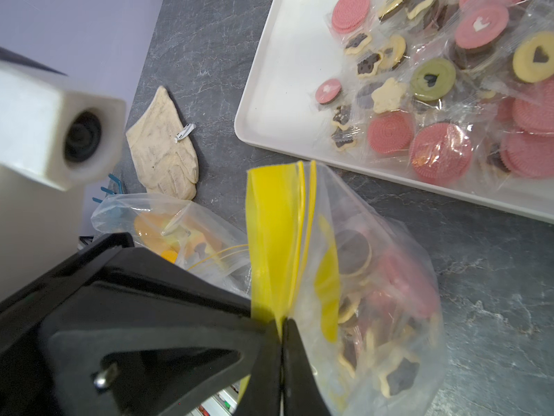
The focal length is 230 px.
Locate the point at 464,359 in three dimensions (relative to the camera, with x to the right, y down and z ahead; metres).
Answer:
(0.155, 0.116, 0.194)

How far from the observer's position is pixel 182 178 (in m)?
0.382

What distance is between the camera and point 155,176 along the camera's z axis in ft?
1.382

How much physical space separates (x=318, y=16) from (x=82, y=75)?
47.0 centimetres

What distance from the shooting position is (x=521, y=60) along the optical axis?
0.159 m

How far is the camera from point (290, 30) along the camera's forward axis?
0.315m

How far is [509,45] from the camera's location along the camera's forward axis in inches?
6.38

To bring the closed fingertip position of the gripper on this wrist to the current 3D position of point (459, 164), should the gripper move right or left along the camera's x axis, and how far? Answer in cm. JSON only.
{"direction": "right", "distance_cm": 14.6}

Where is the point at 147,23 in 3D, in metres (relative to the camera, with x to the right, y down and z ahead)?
(-0.294, -0.392, 0.522)

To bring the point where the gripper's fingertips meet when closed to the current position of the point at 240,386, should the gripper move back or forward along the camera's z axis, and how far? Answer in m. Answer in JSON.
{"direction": "back", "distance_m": 0.032}

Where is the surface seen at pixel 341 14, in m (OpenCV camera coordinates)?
(0.078, -0.216, 0.273)

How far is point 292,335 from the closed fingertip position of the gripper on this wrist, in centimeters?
1.5

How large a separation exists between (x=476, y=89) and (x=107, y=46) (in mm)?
635

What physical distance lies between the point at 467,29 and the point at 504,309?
20.7cm

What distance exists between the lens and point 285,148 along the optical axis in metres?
0.284

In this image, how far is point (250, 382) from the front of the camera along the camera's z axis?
6.3 centimetres

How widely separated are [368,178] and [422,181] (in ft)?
0.170

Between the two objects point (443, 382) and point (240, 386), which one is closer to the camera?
point (240, 386)

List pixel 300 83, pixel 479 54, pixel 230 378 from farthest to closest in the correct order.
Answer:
pixel 300 83
pixel 479 54
pixel 230 378

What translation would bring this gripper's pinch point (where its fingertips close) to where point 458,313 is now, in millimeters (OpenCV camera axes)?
(153, 36, 102)

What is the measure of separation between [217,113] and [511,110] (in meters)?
0.349

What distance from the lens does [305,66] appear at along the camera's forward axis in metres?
0.296

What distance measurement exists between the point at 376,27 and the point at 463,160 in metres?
0.162

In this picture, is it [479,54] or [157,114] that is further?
[157,114]

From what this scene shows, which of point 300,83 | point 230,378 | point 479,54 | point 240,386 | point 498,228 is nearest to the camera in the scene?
point 240,386

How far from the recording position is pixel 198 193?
37.3 cm

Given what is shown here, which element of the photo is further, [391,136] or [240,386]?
[391,136]
